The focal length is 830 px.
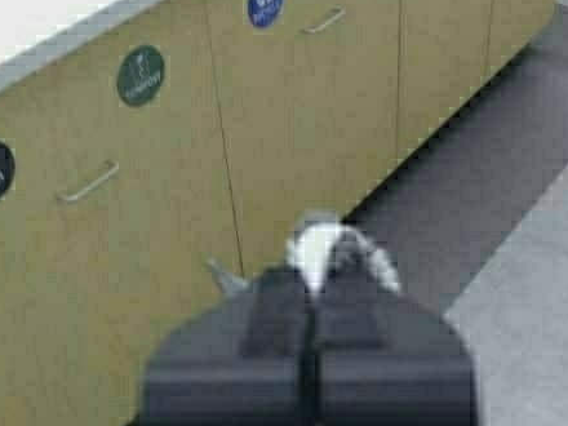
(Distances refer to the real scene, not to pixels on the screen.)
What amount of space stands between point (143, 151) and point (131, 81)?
123 millimetres

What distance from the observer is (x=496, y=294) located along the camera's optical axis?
1.751 m

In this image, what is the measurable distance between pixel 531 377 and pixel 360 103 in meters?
0.645

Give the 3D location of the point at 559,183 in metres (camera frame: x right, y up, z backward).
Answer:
(0.678, 0.072, -2.004)

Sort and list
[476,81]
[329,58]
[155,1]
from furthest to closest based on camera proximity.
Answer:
[476,81]
[329,58]
[155,1]

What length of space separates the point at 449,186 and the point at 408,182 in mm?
103

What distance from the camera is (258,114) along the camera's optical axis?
4.763ft

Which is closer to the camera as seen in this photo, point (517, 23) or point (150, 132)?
point (150, 132)

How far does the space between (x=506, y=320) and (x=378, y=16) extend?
0.675 m

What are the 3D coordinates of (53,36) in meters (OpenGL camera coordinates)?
(-0.286, 0.220, -1.062)

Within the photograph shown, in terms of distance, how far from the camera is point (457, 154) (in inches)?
84.21

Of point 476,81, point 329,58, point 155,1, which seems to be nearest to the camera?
point 155,1

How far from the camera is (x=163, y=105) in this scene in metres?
1.263

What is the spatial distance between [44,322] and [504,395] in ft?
2.779

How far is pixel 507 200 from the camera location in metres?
1.981

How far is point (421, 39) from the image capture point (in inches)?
71.63

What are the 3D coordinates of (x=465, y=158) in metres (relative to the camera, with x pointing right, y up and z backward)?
(0.467, 0.142, -2.121)

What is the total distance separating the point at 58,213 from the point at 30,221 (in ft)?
0.144

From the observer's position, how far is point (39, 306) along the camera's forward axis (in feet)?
4.079

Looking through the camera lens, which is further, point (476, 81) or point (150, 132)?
point (476, 81)

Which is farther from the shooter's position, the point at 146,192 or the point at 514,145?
the point at 514,145

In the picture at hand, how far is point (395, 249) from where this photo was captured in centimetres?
188.3

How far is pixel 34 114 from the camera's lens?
3.628ft
